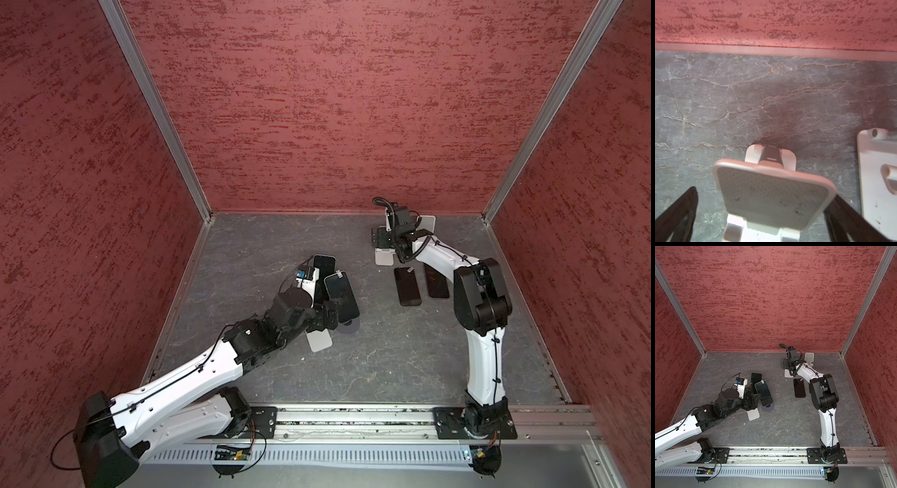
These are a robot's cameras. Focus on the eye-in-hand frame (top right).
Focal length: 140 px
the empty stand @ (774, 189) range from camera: 7.6 cm
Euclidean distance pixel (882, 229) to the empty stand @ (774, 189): 16.6 cm
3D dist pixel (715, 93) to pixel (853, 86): 21.8 cm
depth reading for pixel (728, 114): 20.1 cm
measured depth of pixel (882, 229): 16.9 cm
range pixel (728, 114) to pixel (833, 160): 15.8 cm
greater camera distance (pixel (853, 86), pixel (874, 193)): Pixel (853, 86)
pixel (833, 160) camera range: 19.3 cm
